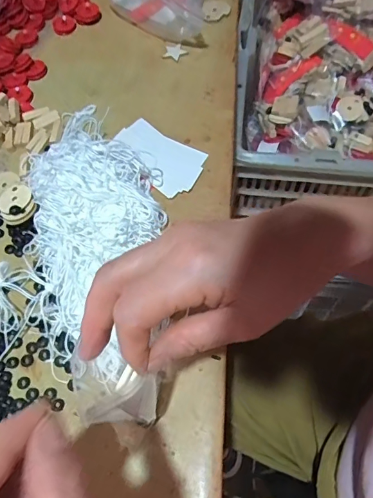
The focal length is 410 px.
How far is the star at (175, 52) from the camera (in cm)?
49.2
